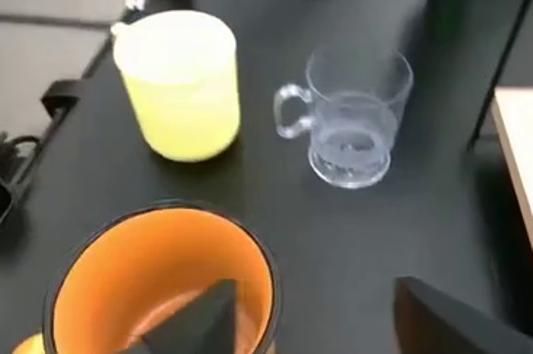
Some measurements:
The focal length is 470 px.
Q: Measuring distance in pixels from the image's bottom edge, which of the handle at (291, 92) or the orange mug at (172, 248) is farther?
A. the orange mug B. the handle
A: B. the handle
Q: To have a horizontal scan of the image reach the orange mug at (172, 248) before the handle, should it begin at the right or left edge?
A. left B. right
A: A. left
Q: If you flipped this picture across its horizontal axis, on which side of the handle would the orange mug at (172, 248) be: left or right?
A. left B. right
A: A. left
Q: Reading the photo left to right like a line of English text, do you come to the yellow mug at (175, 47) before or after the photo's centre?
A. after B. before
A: B. before
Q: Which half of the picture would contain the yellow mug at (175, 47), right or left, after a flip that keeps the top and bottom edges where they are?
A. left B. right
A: B. right
